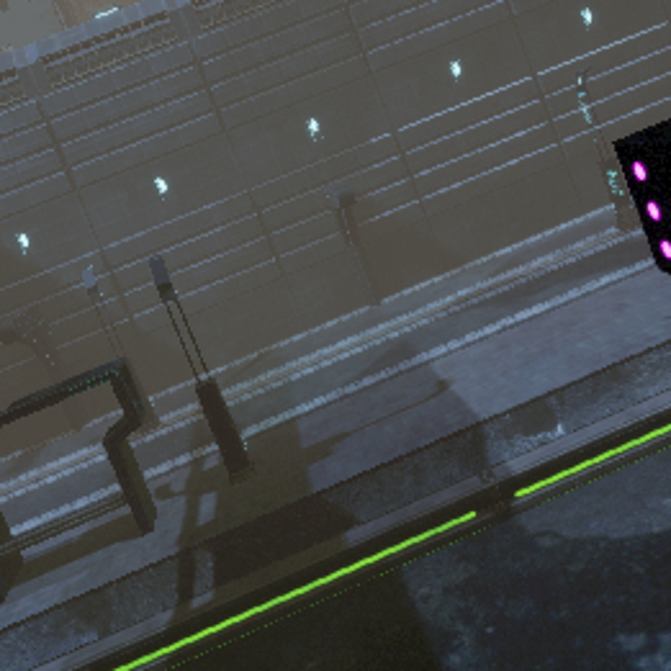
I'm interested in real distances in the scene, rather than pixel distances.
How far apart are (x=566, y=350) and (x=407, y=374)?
4.62 meters

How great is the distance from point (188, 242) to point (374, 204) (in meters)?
7.24

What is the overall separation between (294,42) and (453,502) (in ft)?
65.6

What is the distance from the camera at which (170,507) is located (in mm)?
20348

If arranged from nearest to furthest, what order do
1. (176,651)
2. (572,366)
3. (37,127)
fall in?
(176,651), (572,366), (37,127)

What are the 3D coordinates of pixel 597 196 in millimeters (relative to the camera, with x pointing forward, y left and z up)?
(32702, -10484, 5733)

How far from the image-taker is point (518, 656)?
1279cm

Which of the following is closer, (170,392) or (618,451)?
(618,451)

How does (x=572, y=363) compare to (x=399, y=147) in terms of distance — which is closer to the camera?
(x=572, y=363)

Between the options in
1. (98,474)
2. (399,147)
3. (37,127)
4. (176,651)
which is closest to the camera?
(176,651)

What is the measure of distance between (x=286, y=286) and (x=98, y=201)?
7805 millimetres

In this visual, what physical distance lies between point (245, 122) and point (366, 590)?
1948 cm

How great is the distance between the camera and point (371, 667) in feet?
45.5

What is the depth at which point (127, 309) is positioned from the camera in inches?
1241

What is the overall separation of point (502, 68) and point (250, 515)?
2101cm

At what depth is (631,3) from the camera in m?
31.3

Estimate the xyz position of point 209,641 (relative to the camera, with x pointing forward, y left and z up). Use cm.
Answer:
(1606, 233, -544)

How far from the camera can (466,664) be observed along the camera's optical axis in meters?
13.1

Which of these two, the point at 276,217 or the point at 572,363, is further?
the point at 276,217

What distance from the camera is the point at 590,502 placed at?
51.7ft

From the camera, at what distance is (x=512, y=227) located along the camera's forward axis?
107 feet

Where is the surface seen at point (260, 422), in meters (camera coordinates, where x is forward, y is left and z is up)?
(23.75, 2.12, -2.28)

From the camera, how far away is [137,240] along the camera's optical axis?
30.6m
